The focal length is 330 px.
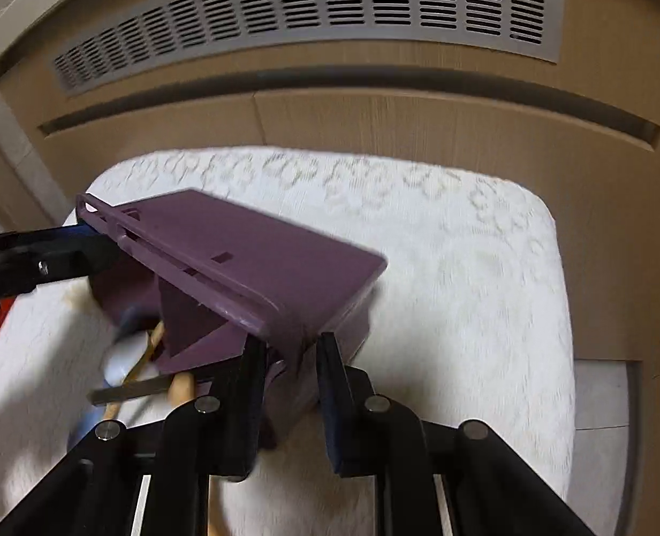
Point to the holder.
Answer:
(249,255)

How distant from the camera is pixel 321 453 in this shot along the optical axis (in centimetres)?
18.1

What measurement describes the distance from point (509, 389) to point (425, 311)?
0.277 ft

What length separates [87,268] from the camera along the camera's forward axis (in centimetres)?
12.4

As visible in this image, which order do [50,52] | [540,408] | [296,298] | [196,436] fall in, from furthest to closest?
1. [50,52]
2. [540,408]
3. [296,298]
4. [196,436]

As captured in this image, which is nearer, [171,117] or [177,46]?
[177,46]

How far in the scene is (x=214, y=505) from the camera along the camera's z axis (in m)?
0.162

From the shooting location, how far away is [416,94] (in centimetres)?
25.7

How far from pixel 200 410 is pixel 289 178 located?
0.275m

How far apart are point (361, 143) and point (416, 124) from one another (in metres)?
0.060

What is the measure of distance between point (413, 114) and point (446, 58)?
0.065m

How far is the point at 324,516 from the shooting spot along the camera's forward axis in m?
0.156

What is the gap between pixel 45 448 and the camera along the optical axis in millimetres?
174

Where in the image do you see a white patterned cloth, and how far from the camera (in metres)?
(452, 293), 0.235 metres

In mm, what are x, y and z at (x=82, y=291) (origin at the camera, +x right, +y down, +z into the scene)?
(-255, 28, 273)

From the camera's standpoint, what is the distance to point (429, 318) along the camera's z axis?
0.743 ft

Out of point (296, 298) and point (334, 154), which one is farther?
point (334, 154)

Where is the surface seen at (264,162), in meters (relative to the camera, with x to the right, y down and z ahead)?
(-0.068, -0.112, 0.331)

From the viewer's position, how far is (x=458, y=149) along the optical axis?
11.38 inches
